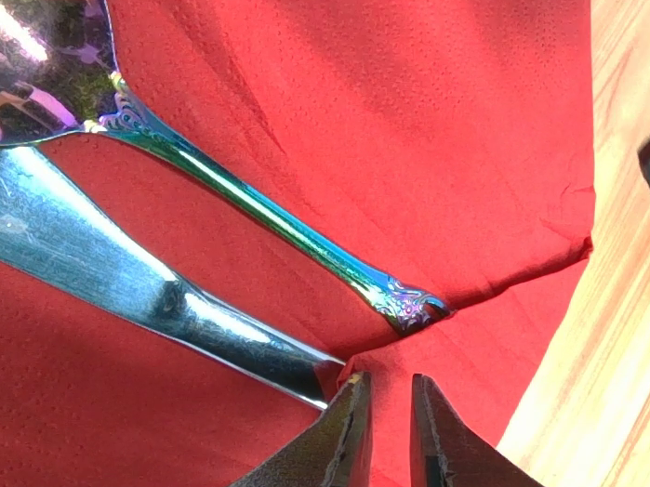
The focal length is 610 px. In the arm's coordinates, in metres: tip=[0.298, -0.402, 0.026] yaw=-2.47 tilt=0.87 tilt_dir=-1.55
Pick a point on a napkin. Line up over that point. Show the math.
Napkin: at (377, 98)
Spot straight below the gripper: (359, 375)
Gap right in the picture ≈ 0.002 m
Gap up in the picture ≈ 0.070 m
Picture right, in the arm's axes = (cos(yaw), sin(yaw)) = (cos(-2.47), sin(-2.47)) = (-0.783, -0.622)
Picture up, in the arm's axes = (-sin(yaw), cos(yaw)) = (0.622, -0.783)
Move = gap right × picture right + gap up × picture up = 0.002 × (-0.783, -0.622) + 0.070 × (0.622, -0.783) = (0.042, -0.056) m
New position = tip + move = (0.298, -0.402) + (0.042, -0.056) = (0.340, -0.458) m
Distance to move = √(0.042² + (-0.056)²) = 0.070 m
Already lined up (within 0.02 m)? 0.070 ≥ 0.02, so no
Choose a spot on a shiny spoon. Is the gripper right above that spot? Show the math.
Shiny spoon: at (251, 210)
Spot straight below the gripper: (359, 375)
Gap right in the picture ≈ -0.030 m
Gap up in the picture ≈ 0.044 m
Picture right, in the arm's axes = (cos(yaw), sin(yaw)) = (cos(-2.47), sin(-2.47)) = (-0.783, -0.622)
Picture up, in the arm's axes = (-sin(yaw), cos(yaw)) = (0.622, -0.783)
Move = gap right × picture right + gap up × picture up = -0.030 × (-0.783, -0.622) + 0.044 × (0.622, -0.783) = (0.051, -0.016) m
New position = tip + move = (0.298, -0.402) + (0.051, -0.016) = (0.349, -0.418) m
Distance to move = √(0.051² + (-0.016)²) = 0.053 m
Lined up (within 0.02 m)? 0.053 ≥ 0.02, so no
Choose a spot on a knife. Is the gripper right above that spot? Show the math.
Knife: at (70, 252)
Spot straight below the gripper: (359, 375)
Gap right in the picture ≈ -0.066 m
Gap up in the picture ≈ 0.037 m
Picture right, in the arm's axes = (cos(yaw), sin(yaw)) = (cos(-2.47), sin(-2.47)) = (-0.783, -0.622)
Picture up, in the arm's axes = (-sin(yaw), cos(yaw)) = (0.622, -0.783)
Move = gap right × picture right + gap up × picture up = -0.066 × (-0.783, -0.622) + 0.037 × (0.622, -0.783) = (0.075, 0.012) m
New position = tip + move = (0.298, -0.402) + (0.075, 0.012) = (0.373, -0.390) m
Distance to move = √(0.075² + 0.012²) = 0.076 m
Lined up (within 0.02 m)? 0.076 ≥ 0.02, so no
